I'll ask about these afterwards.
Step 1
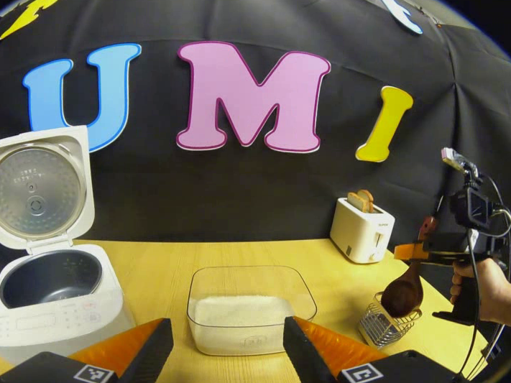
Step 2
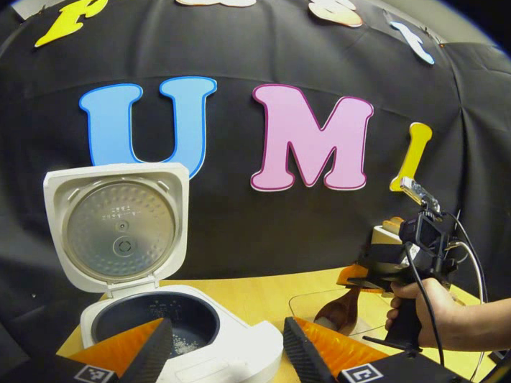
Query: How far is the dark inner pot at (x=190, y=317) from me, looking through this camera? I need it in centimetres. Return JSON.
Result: {"result_cm": 37.2}
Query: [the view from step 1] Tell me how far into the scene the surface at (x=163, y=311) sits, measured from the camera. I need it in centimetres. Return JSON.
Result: {"result_cm": 40.3}
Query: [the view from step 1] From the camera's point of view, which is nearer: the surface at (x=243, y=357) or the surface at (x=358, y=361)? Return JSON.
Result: {"result": "surface at (x=358, y=361)"}
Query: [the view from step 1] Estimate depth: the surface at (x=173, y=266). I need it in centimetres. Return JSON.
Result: {"result_cm": 57.7}
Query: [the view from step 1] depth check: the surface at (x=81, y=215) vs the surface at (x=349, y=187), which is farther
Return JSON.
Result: {"result": "surface at (x=349, y=187)"}
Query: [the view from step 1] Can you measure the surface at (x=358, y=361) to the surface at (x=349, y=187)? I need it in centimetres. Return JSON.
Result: {"result_cm": 65.8}
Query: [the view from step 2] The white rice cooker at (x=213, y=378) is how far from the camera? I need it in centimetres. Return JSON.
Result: {"result_cm": 14.4}
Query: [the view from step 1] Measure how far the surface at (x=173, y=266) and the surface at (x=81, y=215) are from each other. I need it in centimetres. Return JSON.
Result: {"result_cm": 31.0}
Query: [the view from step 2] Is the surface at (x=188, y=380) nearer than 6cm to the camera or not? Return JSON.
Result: {"result": false}
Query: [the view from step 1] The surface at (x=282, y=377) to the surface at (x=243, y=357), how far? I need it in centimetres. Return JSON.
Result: {"result_cm": 8.2}
